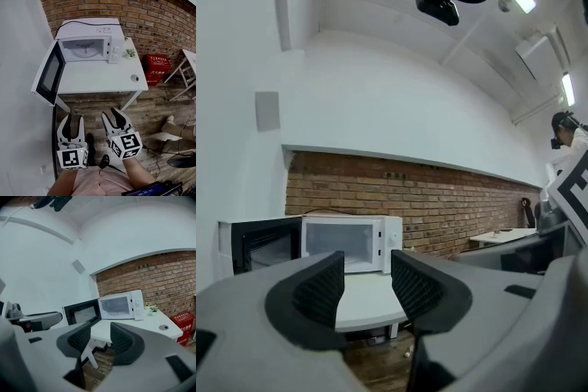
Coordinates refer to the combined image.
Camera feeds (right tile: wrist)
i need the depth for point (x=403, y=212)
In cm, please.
106.3 cm
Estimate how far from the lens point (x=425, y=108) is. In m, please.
1.063 m
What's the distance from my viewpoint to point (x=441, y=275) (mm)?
74 mm
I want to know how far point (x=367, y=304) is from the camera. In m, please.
0.357 m
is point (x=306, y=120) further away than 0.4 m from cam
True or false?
true
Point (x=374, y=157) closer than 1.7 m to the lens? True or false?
true
